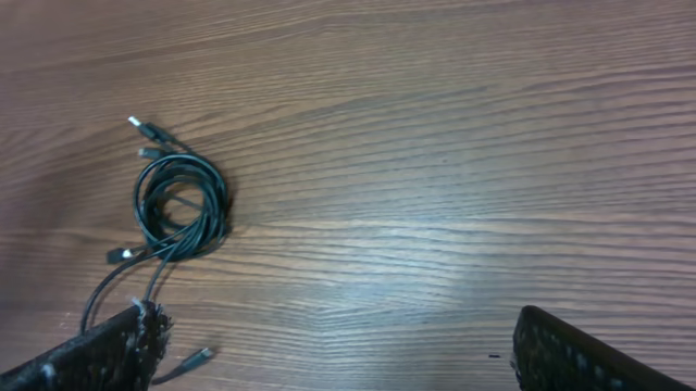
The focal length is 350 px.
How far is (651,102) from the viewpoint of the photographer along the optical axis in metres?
0.283

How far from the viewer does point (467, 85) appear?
0.320 m

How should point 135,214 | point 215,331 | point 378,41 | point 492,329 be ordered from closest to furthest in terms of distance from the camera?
point 492,329, point 215,331, point 135,214, point 378,41

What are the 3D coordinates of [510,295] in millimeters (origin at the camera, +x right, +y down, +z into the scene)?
(125, 77, 265)

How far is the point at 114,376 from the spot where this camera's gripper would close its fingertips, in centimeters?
5.3

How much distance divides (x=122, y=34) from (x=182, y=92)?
0.138 meters

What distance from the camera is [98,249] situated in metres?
0.352

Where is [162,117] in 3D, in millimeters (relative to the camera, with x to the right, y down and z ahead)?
(-198, -83, 382)

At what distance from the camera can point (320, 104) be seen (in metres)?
0.346

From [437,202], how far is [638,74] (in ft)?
0.653

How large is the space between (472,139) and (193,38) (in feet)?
1.087

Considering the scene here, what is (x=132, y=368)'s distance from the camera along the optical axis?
0.257ft

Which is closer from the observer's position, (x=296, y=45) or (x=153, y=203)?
(x=153, y=203)

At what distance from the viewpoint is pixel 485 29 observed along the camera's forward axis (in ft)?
1.089

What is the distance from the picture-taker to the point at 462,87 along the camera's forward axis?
320mm

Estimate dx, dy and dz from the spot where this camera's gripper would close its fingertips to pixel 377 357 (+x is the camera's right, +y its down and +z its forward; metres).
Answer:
(0.026, 0.093, 0.178)

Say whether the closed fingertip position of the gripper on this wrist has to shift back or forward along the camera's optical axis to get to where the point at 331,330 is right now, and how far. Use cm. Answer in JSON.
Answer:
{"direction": "forward", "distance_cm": 19.0}

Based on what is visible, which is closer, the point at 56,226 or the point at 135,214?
the point at 135,214

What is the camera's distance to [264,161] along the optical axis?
0.341m

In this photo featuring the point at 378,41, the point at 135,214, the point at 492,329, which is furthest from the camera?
the point at 378,41

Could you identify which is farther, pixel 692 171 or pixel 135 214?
pixel 135 214

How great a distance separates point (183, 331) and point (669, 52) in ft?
1.567

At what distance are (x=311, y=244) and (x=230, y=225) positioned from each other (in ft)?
0.271

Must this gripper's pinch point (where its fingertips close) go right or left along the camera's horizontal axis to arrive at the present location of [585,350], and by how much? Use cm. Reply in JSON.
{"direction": "right", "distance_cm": 4.8}

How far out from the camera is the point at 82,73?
42.8 cm

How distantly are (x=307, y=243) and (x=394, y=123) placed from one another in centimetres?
13.5

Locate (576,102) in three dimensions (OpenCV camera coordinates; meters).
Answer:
(0.196, -0.077, 0.295)
